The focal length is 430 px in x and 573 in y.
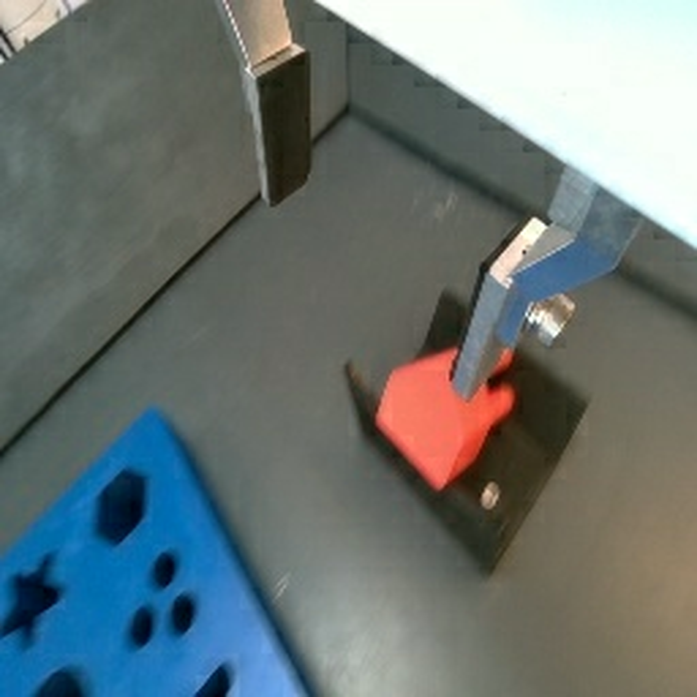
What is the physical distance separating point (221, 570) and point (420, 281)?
0.815 ft

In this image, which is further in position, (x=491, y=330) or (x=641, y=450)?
(x=641, y=450)

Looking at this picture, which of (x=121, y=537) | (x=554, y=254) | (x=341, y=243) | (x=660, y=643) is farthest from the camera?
(x=341, y=243)

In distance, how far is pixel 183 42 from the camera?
1.472 ft

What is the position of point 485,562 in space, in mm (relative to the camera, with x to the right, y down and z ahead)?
(90, 98, 263)

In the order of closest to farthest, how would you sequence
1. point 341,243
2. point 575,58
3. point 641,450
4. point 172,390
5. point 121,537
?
point 575,58 → point 641,450 → point 121,537 → point 172,390 → point 341,243

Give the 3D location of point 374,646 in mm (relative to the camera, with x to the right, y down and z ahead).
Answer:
(22, 144, 275)

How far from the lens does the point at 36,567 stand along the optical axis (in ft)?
0.956

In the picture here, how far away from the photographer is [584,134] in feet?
0.214

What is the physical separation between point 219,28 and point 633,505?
0.505 m

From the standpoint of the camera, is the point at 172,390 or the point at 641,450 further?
the point at 172,390

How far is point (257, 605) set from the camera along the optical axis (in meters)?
0.253

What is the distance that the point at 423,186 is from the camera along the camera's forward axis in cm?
44.9

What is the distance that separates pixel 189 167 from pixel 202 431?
22.2 cm

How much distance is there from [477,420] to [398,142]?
32.0 cm

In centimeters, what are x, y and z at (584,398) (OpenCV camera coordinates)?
(16.0, 2.4, 27.9)

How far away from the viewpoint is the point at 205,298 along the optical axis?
44.3cm

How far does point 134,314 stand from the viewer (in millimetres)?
444

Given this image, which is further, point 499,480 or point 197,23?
point 197,23

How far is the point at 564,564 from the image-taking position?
27.3cm

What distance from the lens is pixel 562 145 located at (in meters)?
0.068

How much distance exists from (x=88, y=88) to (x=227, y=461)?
313 millimetres

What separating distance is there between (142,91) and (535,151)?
39.1 cm
